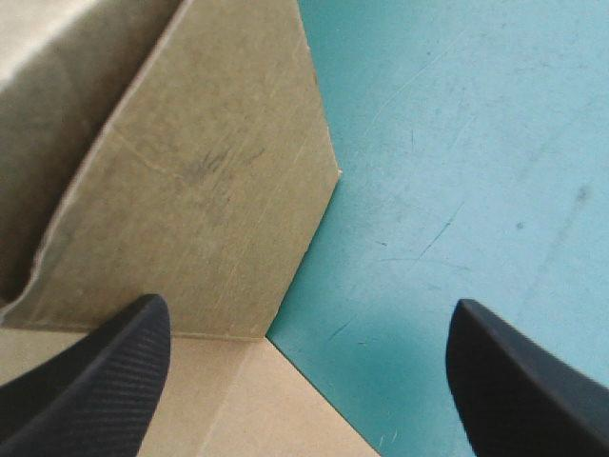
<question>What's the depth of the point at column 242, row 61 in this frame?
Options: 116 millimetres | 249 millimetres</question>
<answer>116 millimetres</answer>
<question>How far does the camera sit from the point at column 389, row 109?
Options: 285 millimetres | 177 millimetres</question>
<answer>285 millimetres</answer>
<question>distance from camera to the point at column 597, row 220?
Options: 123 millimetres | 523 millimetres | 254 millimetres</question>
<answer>254 millimetres</answer>
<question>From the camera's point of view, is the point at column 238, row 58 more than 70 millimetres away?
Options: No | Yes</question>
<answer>Yes</answer>
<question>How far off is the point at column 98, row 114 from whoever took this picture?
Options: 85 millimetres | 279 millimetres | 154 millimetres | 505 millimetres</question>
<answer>85 millimetres</answer>
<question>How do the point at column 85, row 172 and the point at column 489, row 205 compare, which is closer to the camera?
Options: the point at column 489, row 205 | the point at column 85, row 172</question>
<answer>the point at column 85, row 172</answer>
